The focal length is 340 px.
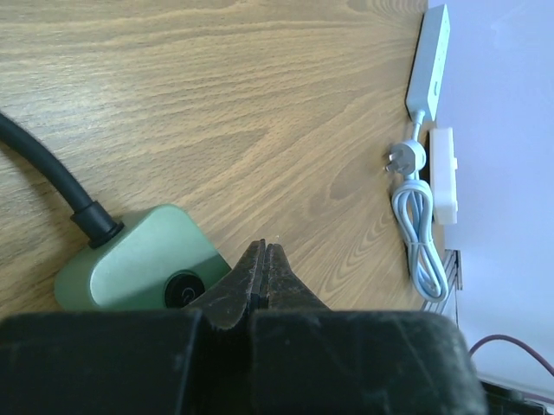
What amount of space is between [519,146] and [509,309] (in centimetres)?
32.5

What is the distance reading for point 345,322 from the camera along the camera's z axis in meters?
0.034

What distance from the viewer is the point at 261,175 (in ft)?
0.677

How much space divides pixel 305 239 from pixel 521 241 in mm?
523

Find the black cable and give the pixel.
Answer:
[52,173]

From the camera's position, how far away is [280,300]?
8.4cm

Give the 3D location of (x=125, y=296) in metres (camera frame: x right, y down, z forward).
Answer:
(-0.046, 0.025, 0.101)

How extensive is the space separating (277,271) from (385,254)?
0.299 metres

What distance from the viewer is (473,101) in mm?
528

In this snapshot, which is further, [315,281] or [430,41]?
[430,41]

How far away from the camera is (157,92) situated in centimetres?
14.9

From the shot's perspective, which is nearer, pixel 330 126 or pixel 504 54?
pixel 330 126

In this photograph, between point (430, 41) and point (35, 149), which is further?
point (430, 41)

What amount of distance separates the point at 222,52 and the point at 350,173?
0.163 metres

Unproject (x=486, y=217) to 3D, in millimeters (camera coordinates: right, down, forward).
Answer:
(367, 9, 597)

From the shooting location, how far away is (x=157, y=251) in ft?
0.362

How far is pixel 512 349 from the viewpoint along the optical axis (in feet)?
2.188

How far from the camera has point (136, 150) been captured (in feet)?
0.465
